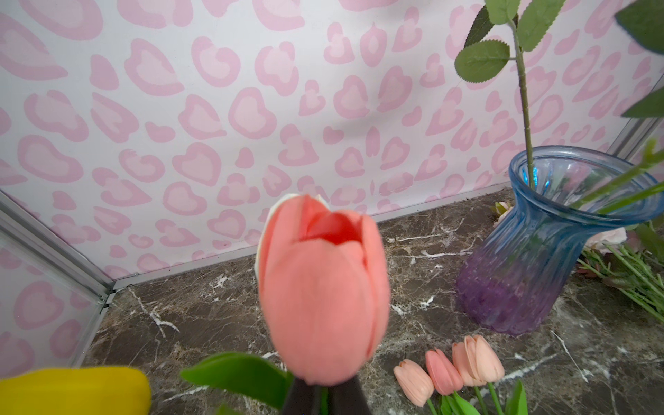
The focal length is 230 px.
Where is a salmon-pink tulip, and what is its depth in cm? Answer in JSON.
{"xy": [413, 379], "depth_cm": 27.9}
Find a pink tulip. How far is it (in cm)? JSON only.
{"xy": [448, 382], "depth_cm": 26.8}
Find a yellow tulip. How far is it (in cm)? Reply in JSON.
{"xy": [93, 391], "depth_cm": 6.3}
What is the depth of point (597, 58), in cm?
40.9
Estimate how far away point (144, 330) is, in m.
0.395
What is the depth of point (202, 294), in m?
0.427
